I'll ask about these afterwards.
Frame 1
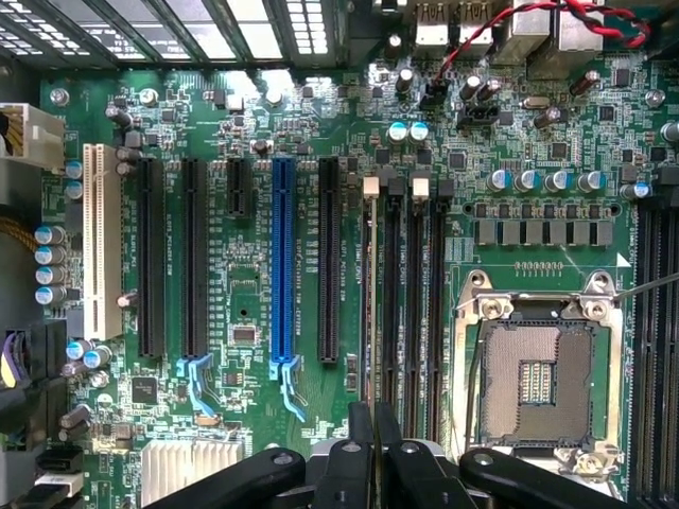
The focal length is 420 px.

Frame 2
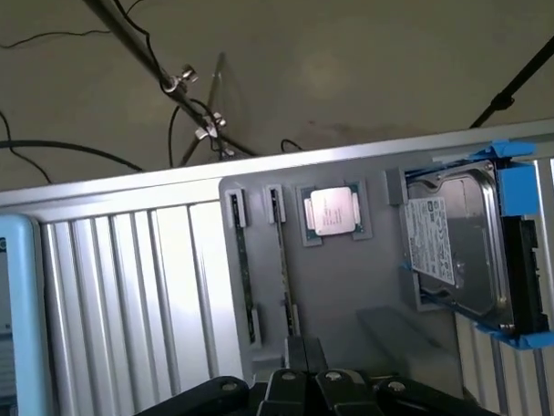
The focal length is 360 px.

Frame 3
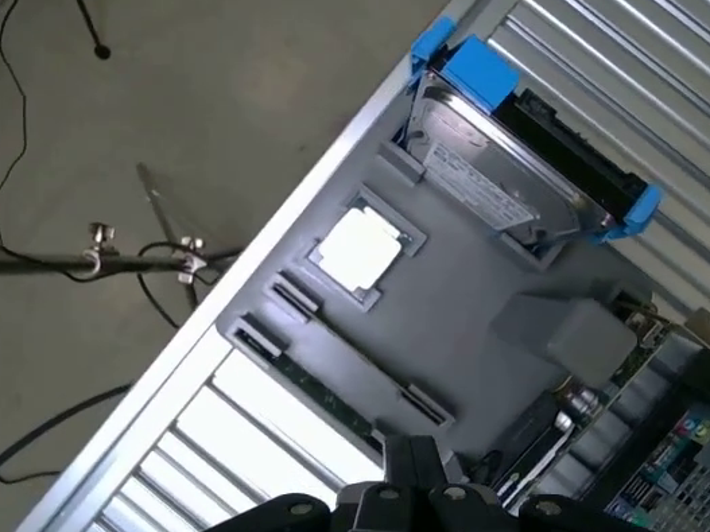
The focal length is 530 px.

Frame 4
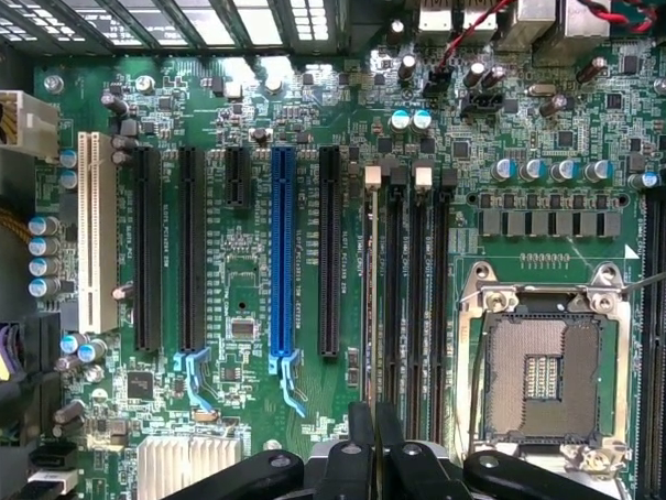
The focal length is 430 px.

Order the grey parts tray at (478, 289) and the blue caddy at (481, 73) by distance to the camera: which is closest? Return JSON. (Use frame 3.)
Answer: {"value": "blue caddy"}
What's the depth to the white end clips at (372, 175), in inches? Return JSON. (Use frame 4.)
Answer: {"value_in": 6.9}
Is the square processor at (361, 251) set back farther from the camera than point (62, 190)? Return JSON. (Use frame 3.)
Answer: {"value": false}
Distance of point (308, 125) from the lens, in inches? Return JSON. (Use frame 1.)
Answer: {"value_in": 7.5}
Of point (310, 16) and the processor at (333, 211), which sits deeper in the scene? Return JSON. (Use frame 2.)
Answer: {"value": "point (310, 16)"}
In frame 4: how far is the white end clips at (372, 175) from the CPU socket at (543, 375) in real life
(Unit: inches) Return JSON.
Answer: {"value_in": 4.6}
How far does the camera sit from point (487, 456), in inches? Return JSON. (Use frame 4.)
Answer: {"value_in": 3.9}
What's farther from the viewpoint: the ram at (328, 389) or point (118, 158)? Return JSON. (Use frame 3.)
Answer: {"value": "point (118, 158)"}
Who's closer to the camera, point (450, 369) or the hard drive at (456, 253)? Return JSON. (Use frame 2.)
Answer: {"value": "point (450, 369)"}
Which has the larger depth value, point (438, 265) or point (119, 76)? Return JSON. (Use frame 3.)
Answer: {"value": "point (119, 76)"}
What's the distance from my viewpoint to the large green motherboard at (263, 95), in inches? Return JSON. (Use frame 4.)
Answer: {"value_in": 7.7}
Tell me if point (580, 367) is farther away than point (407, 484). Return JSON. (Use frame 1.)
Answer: {"value": true}
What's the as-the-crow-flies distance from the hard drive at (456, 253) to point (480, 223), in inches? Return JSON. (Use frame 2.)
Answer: {"value_in": 1.5}
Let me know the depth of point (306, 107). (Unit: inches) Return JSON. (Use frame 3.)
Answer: {"value_in": 48.6}
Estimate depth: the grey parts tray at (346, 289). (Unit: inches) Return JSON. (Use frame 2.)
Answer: {"value_in": 13.6}
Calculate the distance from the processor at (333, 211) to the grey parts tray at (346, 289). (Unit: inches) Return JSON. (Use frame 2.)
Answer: {"value_in": 3.1}
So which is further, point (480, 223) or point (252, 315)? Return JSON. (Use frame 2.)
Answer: {"value": "point (252, 315)"}
